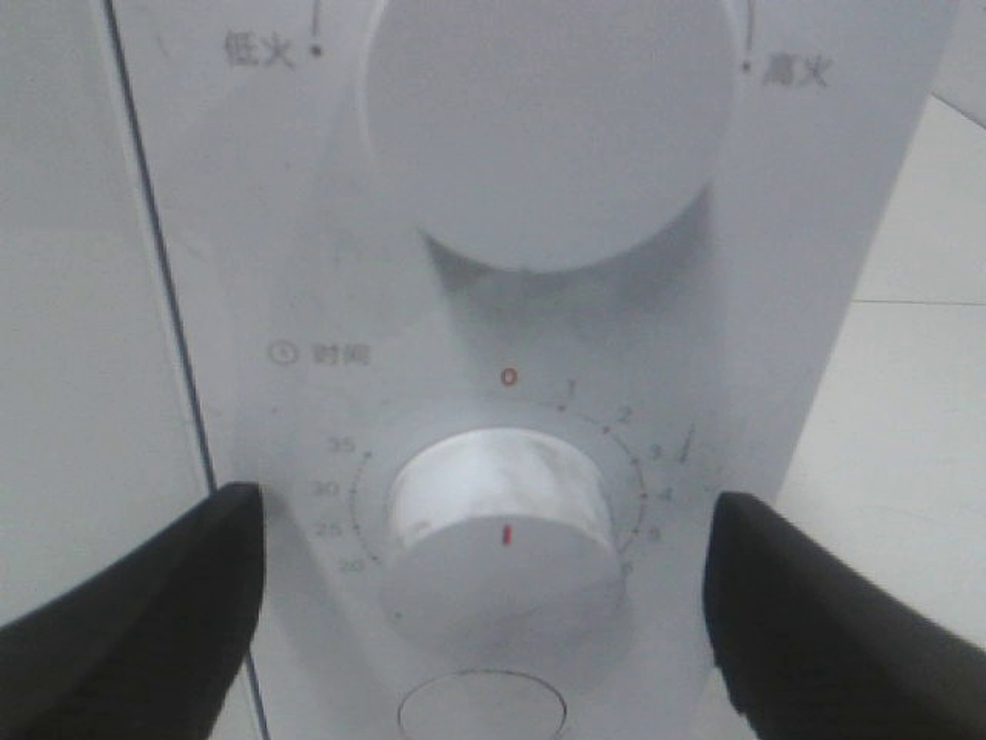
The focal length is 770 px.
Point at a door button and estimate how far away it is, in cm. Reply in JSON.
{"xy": [481, 714], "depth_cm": 16.1}
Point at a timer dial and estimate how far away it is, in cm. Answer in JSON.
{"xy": [493, 532], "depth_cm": 10.8}
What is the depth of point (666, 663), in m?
0.15
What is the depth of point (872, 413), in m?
0.33
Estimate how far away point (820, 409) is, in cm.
33.0
